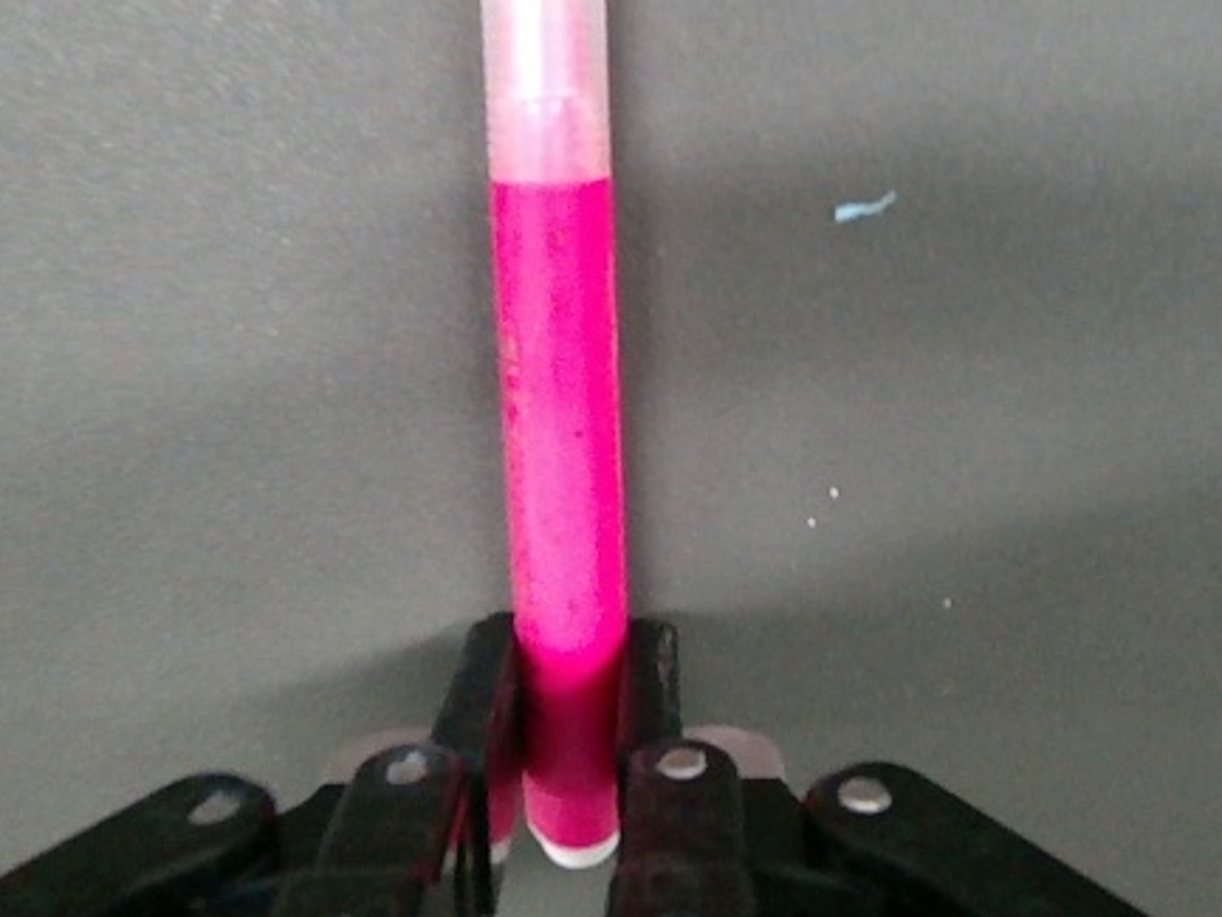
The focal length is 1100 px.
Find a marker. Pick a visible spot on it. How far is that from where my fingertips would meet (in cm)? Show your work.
Where the fingertips would meet: at (575, 735), depth ≈ 16.4 cm
Marker: at (560, 452), depth ≈ 13.8 cm
Ahead = object depth - fingertip depth = 13.8 - 16.4 = -2.6 cm
Right of the fingertips ≈ 0.0 cm
Down from the fingertips ≈ -4.6 cm
Total distance = √(ahead² + right² + down²) = √((-2.6)² + 0.0² + (-4.6)²) = 5.3 cm
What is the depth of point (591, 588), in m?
0.142
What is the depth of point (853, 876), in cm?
10.4
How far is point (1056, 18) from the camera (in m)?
0.145
